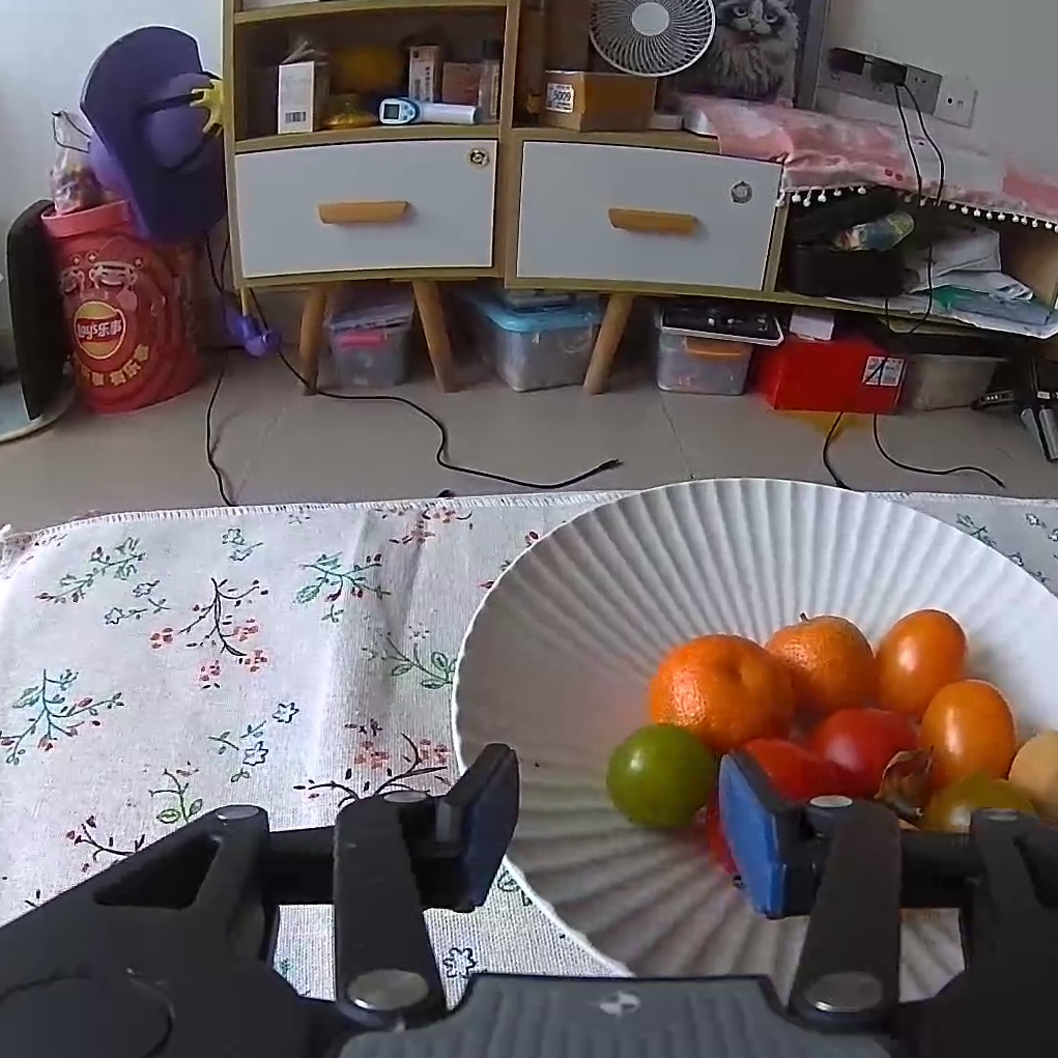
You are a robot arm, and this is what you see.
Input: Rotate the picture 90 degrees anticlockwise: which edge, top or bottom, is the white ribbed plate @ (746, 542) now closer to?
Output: Top.
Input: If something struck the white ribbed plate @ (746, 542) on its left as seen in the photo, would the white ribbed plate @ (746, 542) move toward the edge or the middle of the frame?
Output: The edge.
